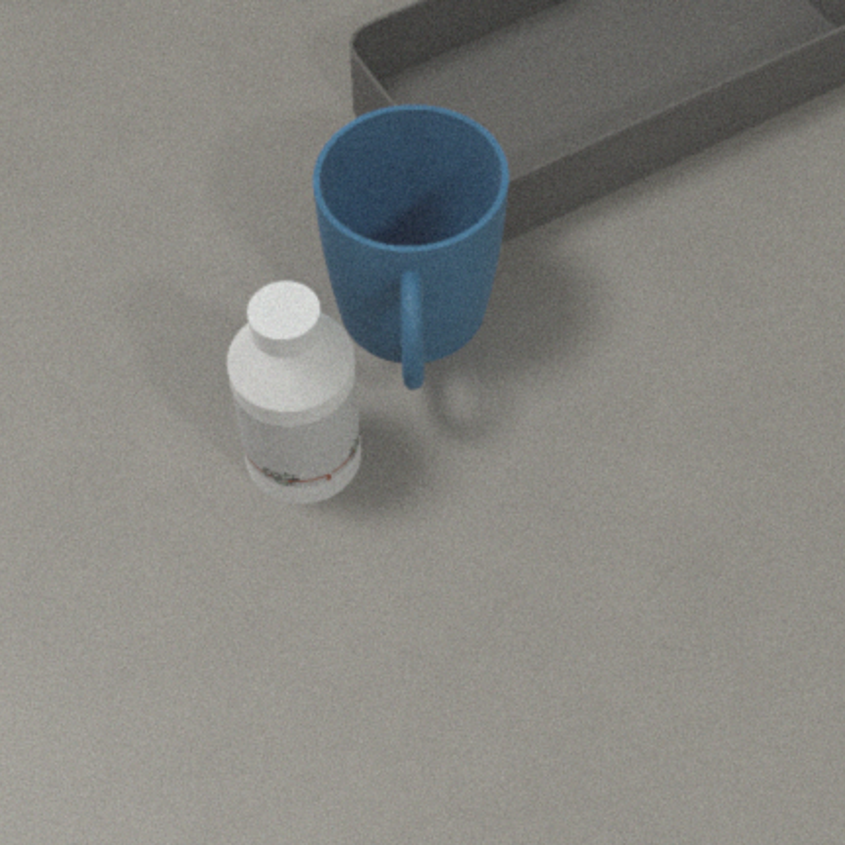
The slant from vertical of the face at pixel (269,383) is 33°.
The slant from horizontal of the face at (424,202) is 84°.
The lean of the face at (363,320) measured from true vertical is 6°.
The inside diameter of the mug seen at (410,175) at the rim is 8.2 centimetres.
